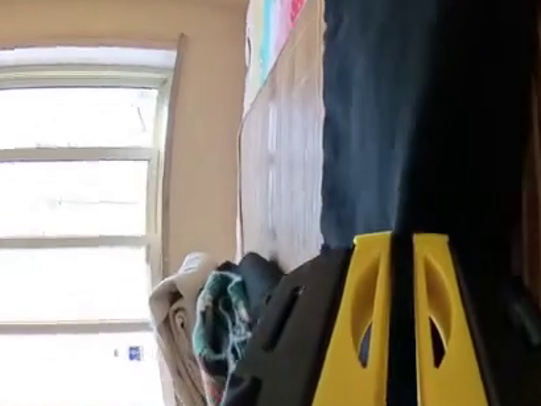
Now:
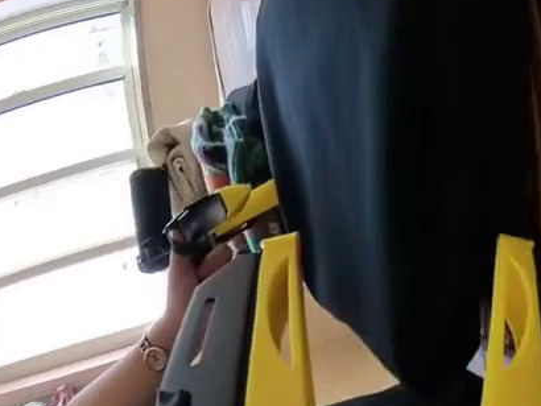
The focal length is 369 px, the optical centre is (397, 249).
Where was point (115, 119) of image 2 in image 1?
[132, 200]
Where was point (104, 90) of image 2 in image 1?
[127, 167]
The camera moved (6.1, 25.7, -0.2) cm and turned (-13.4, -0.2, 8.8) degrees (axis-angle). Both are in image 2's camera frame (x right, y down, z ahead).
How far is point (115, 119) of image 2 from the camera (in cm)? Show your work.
In image 1: (132, 200)
Lens distortion: too large to triangulate
Depth by eye ~ 142.0 cm
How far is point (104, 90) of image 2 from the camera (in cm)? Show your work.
In image 1: (127, 167)
Lens distortion: too large to triangulate
Depth by eye ~ 136.6 cm
